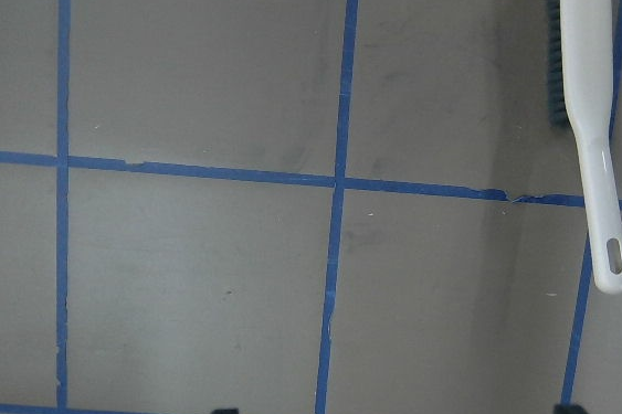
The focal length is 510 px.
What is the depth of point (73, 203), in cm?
45.8
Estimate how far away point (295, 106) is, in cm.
45.0
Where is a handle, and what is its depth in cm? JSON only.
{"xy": [610, 261], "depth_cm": 39.7}
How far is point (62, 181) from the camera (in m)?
0.455
